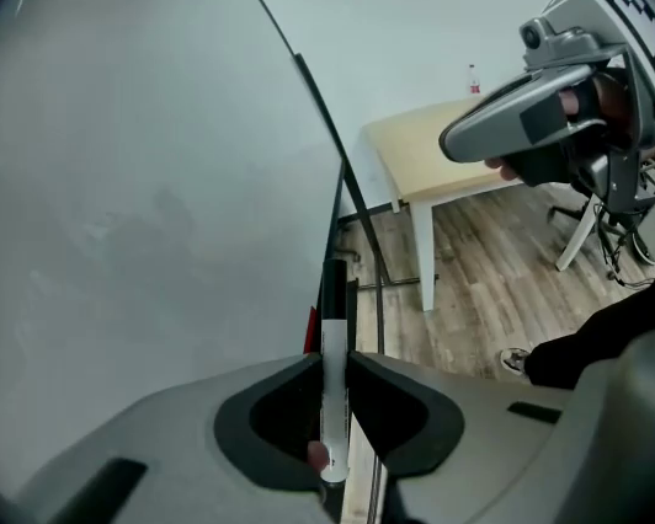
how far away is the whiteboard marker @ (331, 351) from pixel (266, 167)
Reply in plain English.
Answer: ~170 millimetres
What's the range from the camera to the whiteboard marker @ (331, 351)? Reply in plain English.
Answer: Looks like 107 millimetres.
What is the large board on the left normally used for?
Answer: It is normally used for writing or drawing things that can be wiped off.
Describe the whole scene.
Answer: A gripper at the bottom of the view holds a white marker with a black cap beside a large whiteboard on the left. A second gripper device with a hand on it is at the upper right, in front of a light wooden-topped table with white legs. The floor has a wood-plank look, and a person's dark-clothed leg and shoe show at the right.
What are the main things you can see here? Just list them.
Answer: Whiteboard, marker, two grippers, table, bottle, person's leg and shoe
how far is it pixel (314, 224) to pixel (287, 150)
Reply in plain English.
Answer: They're about 103 millimetres apart.
